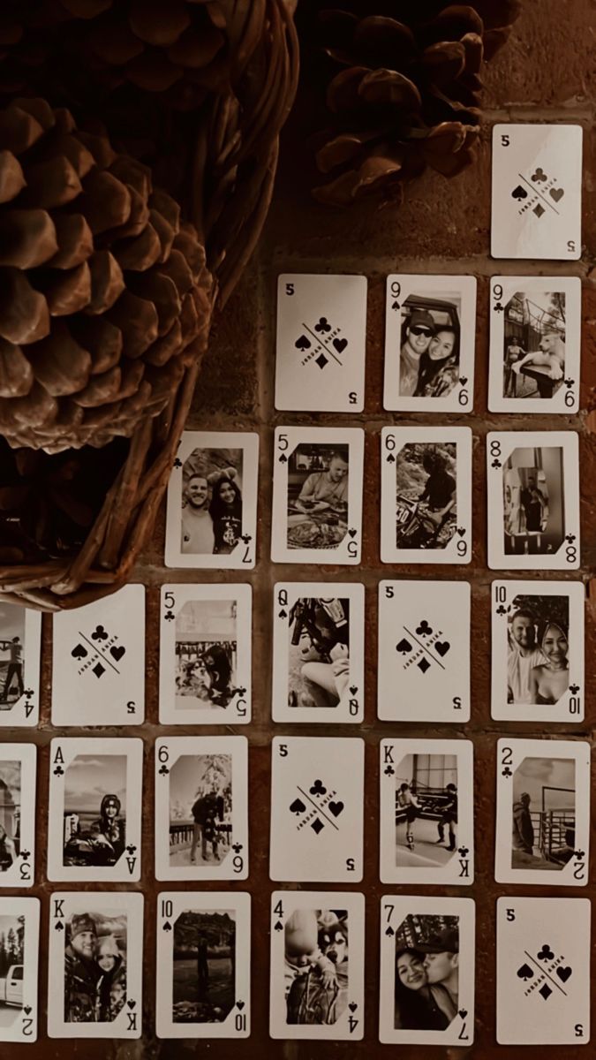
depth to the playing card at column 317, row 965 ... 824 millimetres
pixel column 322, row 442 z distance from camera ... 828 millimetres
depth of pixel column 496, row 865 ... 831 millimetres
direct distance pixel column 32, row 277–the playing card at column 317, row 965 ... 454 millimetres
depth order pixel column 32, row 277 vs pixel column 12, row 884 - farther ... pixel column 12, row 884
